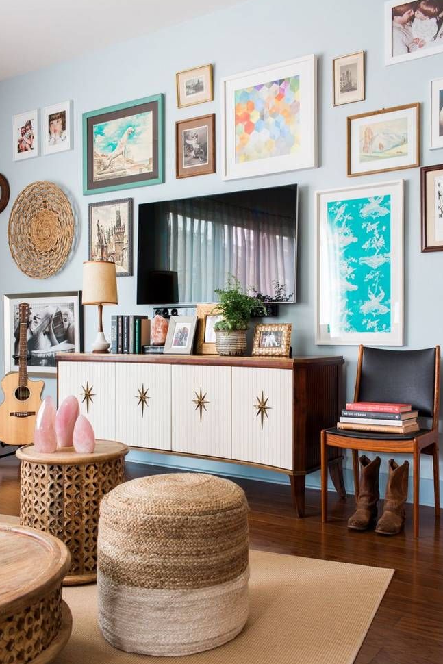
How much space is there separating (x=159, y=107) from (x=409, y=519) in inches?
116

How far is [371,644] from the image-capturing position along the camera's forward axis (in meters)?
1.68

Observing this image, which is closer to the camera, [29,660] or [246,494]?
[29,660]

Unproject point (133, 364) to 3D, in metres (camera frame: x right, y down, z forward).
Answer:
(-0.51, 0.19, 3.57)

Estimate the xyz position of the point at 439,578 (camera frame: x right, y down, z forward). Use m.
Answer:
(0.76, 0.86, 2.15)

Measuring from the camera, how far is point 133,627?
162cm

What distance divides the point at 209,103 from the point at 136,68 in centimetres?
72

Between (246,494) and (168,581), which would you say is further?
(246,494)

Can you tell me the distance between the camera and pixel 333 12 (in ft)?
11.2

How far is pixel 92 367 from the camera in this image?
376 cm

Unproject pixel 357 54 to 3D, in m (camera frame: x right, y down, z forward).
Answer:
(0.73, -1.49, 3.31)

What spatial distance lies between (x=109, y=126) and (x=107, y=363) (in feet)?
5.81

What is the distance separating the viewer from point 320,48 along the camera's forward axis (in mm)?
3464

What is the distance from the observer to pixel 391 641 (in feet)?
5.57

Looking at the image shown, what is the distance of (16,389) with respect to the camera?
13.8 feet

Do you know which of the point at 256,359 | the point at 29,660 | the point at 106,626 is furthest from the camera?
the point at 256,359

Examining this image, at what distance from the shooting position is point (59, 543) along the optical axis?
5.24 feet

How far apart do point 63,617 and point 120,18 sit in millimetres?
3668

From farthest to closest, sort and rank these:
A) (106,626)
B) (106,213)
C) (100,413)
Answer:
(106,213), (100,413), (106,626)

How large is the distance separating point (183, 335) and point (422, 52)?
1968 mm

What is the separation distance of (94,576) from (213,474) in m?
1.68

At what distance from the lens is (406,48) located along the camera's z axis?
3.17 meters
